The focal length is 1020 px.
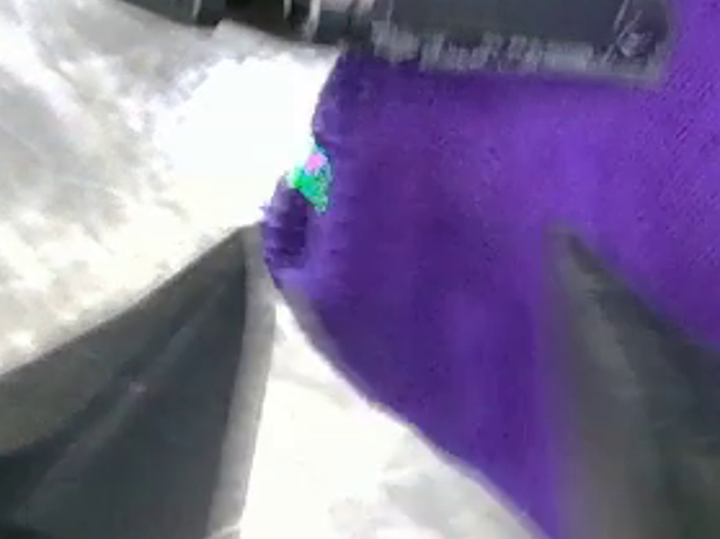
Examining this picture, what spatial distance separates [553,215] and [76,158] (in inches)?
4.06

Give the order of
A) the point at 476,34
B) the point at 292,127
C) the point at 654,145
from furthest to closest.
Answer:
the point at 292,127, the point at 654,145, the point at 476,34

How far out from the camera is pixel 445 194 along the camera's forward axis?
179 millimetres

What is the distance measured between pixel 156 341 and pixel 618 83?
0.103 metres

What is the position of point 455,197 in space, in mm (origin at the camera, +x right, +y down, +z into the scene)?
(17, -13, 179)

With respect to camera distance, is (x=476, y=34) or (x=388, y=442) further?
(x=388, y=442)

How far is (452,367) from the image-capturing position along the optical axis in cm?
18.7

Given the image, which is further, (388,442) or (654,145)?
(388,442)

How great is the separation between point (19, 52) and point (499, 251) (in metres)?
0.113

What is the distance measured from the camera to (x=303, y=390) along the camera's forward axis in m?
0.213

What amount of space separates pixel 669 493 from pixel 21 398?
0.054 m

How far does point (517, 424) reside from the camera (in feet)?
0.614

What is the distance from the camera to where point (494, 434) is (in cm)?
18.9

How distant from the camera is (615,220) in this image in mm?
177

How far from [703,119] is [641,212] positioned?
0.020 metres

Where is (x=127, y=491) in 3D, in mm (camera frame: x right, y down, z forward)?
(-19, 18, 89)

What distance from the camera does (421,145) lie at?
0.177 meters

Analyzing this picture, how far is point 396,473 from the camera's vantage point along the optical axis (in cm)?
21.1

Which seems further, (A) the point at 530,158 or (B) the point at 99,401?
(A) the point at 530,158

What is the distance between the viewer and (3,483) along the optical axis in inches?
2.60

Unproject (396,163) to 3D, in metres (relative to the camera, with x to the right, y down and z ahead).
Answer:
(0.006, -0.019, 0.178)

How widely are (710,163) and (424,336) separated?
5.9 cm

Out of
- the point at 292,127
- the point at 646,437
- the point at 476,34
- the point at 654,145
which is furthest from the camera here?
the point at 292,127
